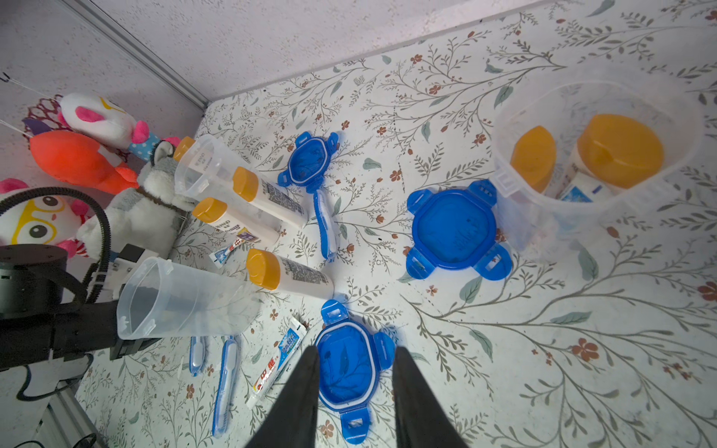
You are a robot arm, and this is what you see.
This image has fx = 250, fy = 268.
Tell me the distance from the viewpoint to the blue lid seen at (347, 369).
Approx. 28 cm
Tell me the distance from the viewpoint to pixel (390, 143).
Approx. 37 cm
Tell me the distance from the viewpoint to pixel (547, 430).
Approx. 20 cm
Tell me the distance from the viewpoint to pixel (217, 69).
Approx. 65 cm
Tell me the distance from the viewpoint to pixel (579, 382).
Approx. 20 cm
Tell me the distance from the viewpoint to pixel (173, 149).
Approx. 52 cm
